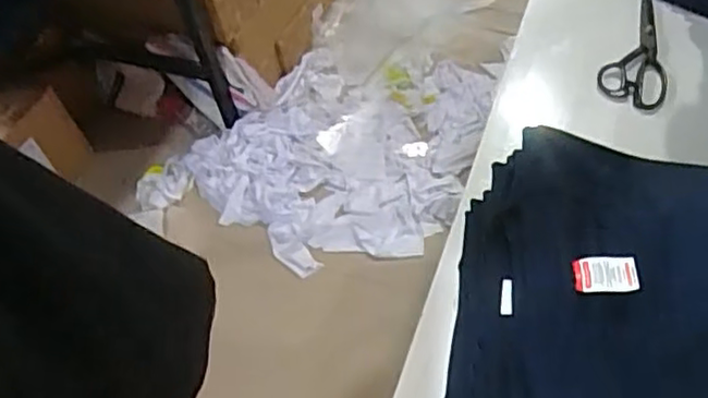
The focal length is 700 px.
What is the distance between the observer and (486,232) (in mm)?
642

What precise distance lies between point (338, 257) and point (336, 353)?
252 millimetres

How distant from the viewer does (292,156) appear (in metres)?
1.974

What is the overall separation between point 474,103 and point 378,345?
772mm

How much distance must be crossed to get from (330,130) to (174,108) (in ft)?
1.506

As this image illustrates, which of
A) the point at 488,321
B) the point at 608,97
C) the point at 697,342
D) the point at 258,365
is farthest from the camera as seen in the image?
the point at 258,365

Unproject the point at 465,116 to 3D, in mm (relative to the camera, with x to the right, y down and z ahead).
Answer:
(319, -236, 1983)

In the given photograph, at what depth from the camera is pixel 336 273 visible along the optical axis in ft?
5.836

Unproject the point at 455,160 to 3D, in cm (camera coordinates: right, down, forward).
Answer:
(27.5, -10.3, 188.0)

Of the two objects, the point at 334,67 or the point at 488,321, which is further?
the point at 334,67

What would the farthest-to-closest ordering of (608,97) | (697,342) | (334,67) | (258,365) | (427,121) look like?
(334,67), (427,121), (258,365), (608,97), (697,342)

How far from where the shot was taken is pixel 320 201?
1.870 metres

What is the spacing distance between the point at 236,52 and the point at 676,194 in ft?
5.073

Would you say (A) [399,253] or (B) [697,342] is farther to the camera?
(A) [399,253]

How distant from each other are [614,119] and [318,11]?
5.242 feet

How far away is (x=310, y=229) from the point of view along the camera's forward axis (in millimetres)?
1838

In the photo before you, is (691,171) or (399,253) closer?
(691,171)

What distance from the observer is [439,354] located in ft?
2.125

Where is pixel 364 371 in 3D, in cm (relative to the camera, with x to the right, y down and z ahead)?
(2.5, 39.5, 162.1)

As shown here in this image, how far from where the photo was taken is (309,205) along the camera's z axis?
186.7 centimetres

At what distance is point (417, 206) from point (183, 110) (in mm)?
774

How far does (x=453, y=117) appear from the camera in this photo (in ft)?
6.531

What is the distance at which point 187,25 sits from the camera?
1900 mm
